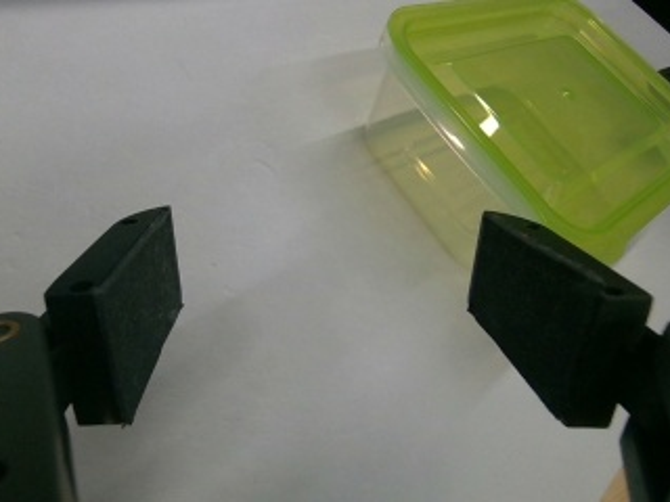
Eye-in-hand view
Identify the one closer to the camera: the surface at [325, 373] or the surface at [124, 220].
(A) the surface at [124, 220]
(B) the surface at [325, 373]
A

So how far away from us is the surface at [541, 385] in this picture?
(A) 8.8 cm
(B) 17.7 cm
(C) 4.4 cm
(D) 35.5 cm
A

Given the surface at [298, 95] and the surface at [218, 143], return the one farther from the camera.
(A) the surface at [218, 143]
(B) the surface at [298, 95]
B

the depth at the surface at [616, 337]?
(A) 13.2 cm
(B) 7.8 cm
(C) 22.4 cm
(D) 4.6 cm
B

